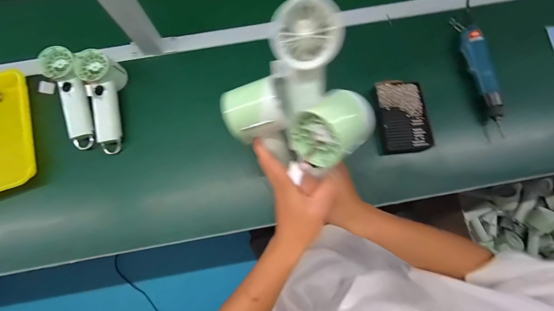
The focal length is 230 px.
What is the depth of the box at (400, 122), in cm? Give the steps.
Edges: (397, 80), (409, 152)
Physical size ≈ 14.5 cm
Apparent size = √((409 - 397)² + (152 - 80)²) = 73 px
Distance = focal length × physical size / apparent size = 230 × 14.5 / 73 = 45.7 cm
